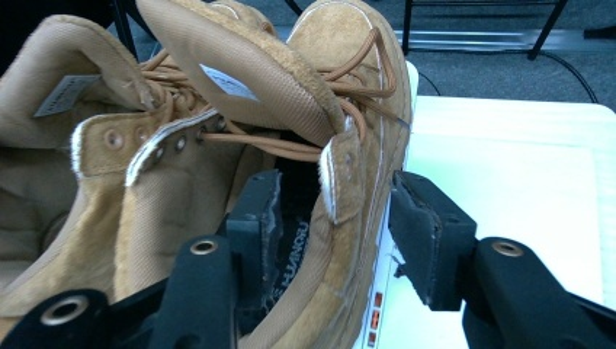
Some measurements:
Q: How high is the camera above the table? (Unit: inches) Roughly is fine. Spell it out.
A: Sixteen inches.
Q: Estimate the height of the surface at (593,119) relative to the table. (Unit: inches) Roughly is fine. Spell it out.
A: Zero inches.
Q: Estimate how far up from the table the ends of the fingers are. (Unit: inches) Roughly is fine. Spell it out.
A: Twelve inches.
